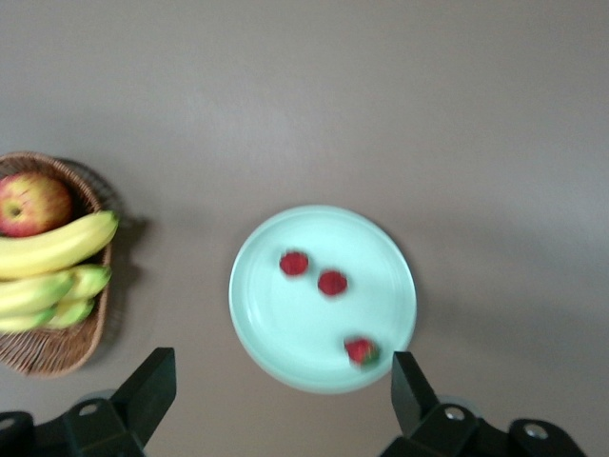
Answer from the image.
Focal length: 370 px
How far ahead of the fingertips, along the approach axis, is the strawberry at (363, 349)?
215mm
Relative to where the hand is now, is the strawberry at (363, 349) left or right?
right
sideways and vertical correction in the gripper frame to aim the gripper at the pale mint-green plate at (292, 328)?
left 7mm, down 70mm
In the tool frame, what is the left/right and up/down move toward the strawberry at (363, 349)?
right 68mm, down 79mm
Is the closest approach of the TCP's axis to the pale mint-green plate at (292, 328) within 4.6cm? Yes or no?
no
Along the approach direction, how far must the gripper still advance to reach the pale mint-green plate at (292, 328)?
252mm
